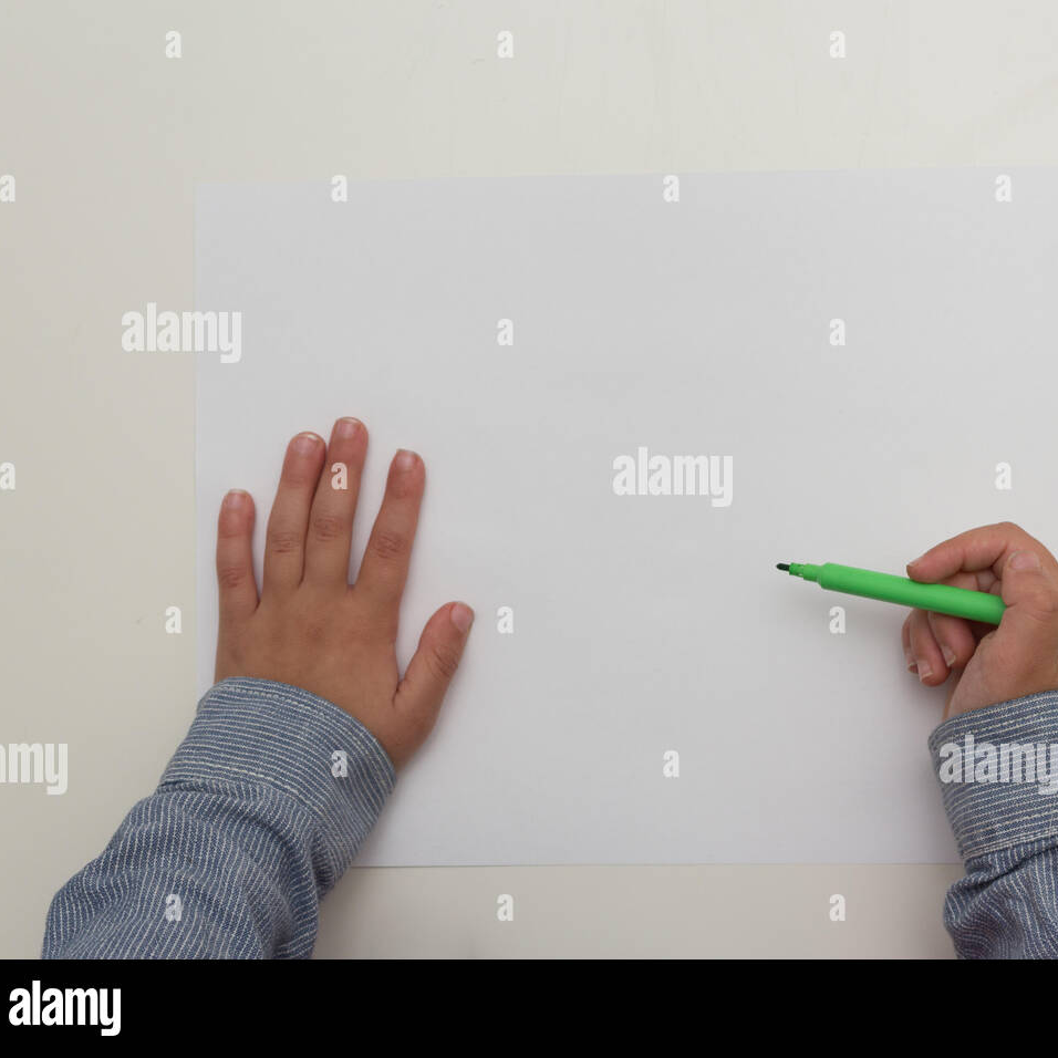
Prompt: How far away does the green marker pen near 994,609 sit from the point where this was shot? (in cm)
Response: The green marker pen near 994,609 has a depth from the camera of 31.4 cm.

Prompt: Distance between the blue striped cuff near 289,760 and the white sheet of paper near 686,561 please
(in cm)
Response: Between the blue striped cuff near 289,760 and the white sheet of paper near 686,561, the distance is 13.2 cm.

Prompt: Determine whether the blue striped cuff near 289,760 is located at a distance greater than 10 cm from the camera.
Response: Yes.

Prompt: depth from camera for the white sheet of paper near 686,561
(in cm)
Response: The white sheet of paper near 686,561 has a depth from the camera of 33.7 cm.

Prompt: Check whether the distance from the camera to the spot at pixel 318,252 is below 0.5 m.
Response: Yes.

